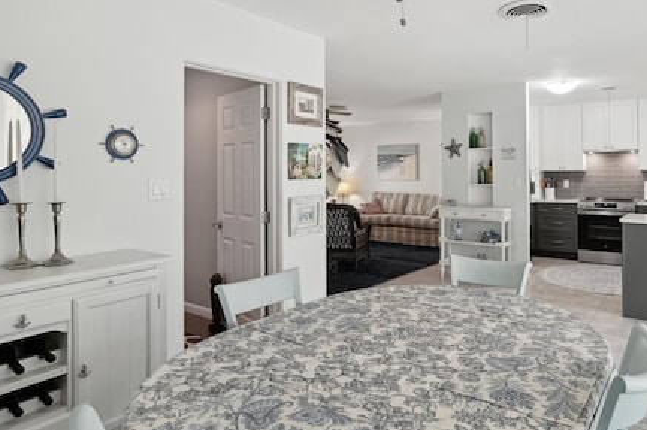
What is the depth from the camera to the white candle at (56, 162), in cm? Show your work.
Opposite edges: (57, 121), (55, 202)
Physical size across the view ≈ 38.8 cm
Size in the image = √((57 − 55)² + (202 − 121)²) = 81 px
Focal length ≈ 460 px
Distance = focal length × physical size ÷ size in the image = 460 × 38.8 ÷ 81 = 220.3 cm
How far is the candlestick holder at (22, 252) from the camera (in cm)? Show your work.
Opposite edges: (14, 203), (23, 269)
Physical size across the view ≈ 29.1 cm
Size in the image = √((23 − 14)² + (269 − 203)²) = 67 px
Distance = focal length × physical size ÷ size in the image = 460 × 29.1 ÷ 67 = 199.8 cm
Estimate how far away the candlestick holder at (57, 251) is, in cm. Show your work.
Opposite edges: (58, 201), (58, 267)
Physical size across the view ≈ 30.0 cm
Size in the image = 267 − 201 = 66 px
Distance = focal length × physical size ÷ size in the image = 460 × 30.0 ÷ 66 = 209.1 cm
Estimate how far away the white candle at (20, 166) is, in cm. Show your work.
Opposite edges: (19, 120), (20, 202)
Physical size across the view ≈ 35.8 cm
Size in the image = √((20 − 19)² + (202 − 120)²) = 82 px
Distance = focal length × physical size ÷ size in the image = 460 × 35.8 ÷ 82 = 200.8 cm
